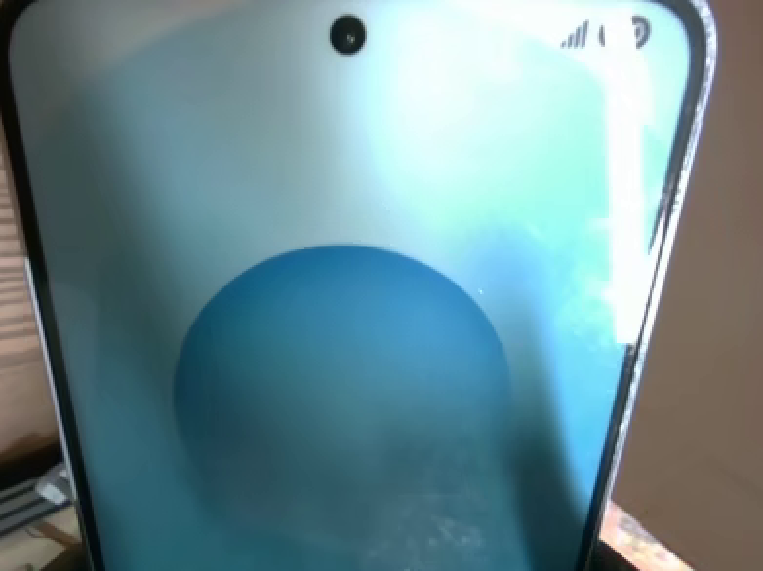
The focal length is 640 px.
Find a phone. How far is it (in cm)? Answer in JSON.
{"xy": [350, 186], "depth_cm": 6.7}
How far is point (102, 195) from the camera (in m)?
0.067
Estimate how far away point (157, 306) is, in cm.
7.1
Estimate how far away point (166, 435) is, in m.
0.077
